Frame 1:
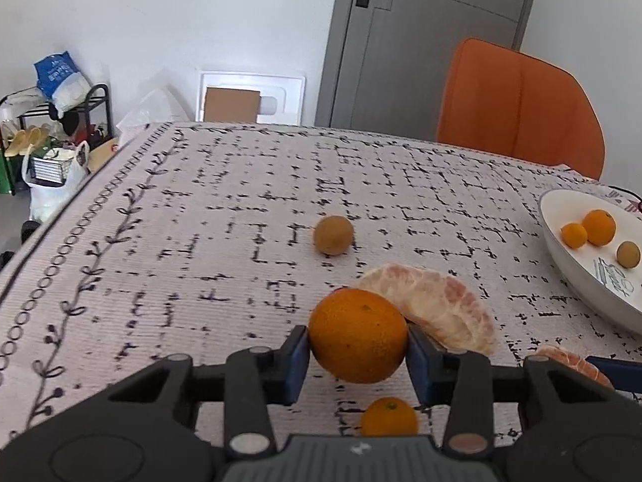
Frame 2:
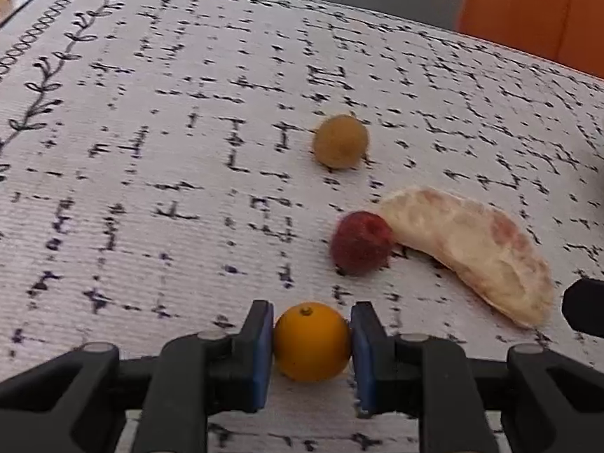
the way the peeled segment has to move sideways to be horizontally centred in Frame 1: left.
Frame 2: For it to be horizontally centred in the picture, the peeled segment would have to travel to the left.
